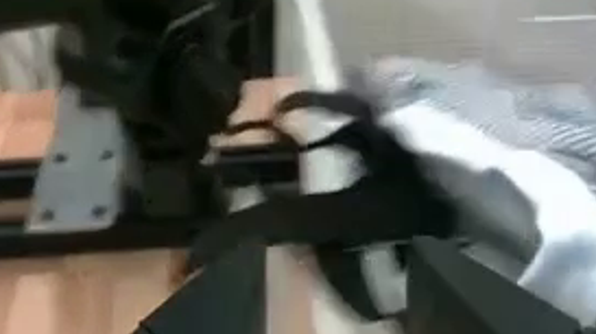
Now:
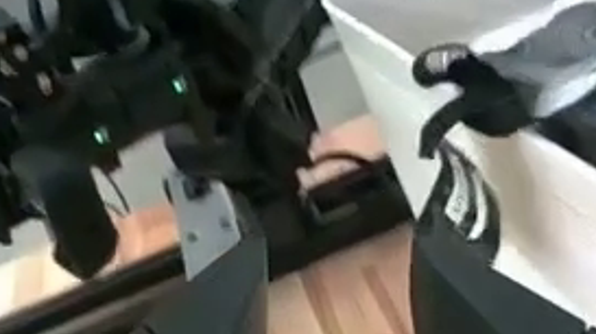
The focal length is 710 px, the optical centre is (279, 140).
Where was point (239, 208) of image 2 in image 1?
[126, 149]
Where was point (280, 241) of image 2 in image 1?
[162, 210]
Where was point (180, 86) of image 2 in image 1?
out of view
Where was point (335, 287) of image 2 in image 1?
hidden
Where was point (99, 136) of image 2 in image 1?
out of view
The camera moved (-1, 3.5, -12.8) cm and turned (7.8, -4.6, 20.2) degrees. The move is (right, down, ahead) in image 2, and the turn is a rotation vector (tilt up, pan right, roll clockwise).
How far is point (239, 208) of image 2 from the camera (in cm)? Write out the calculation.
Match in image 1: (126, 149)
Lens distortion: small
Without the rotation = (126, 149) rotated by (-7.8, 4.6, -20.2) degrees = (211, 287)
Disparity in y = 287 - 208 = 79 px
Pixels from centre = 287 - 140 = 147 px
Depth = (focal length * move down - pixels from centre * move ahead) / disparity = (710 * 3.5 - 147 * (-12.8)) / 79 = (2485 - (-1881.6)) / 79 = 4366.6 / 79 = 55.3 cm
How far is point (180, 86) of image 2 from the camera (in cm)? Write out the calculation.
Match in image 1: out of view, so can't triangulate
Estimated depth ≈ 42.7 cm
